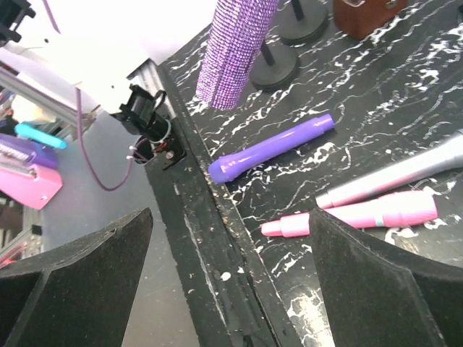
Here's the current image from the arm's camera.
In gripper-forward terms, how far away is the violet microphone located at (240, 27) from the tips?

4 inches.

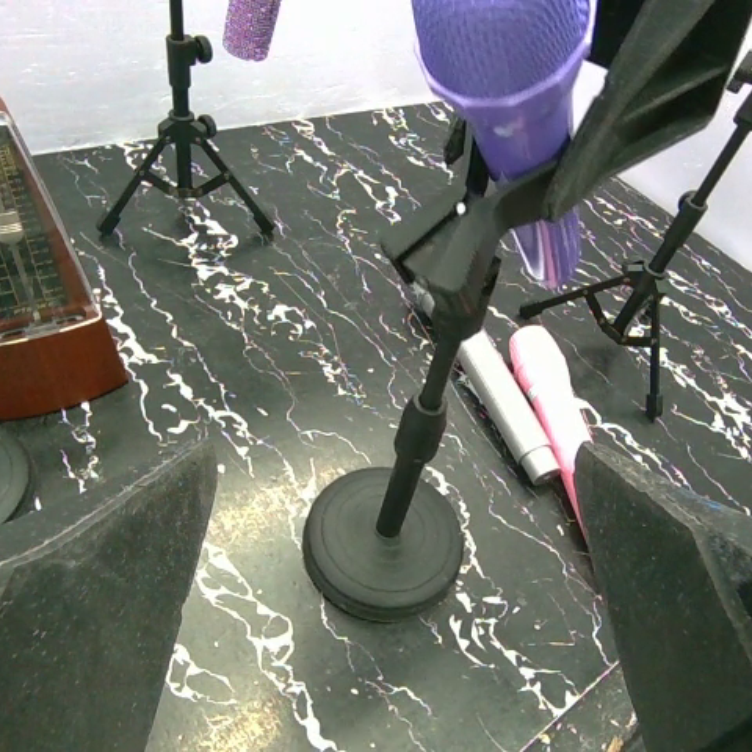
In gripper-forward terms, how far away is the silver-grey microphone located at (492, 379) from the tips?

10 inches.

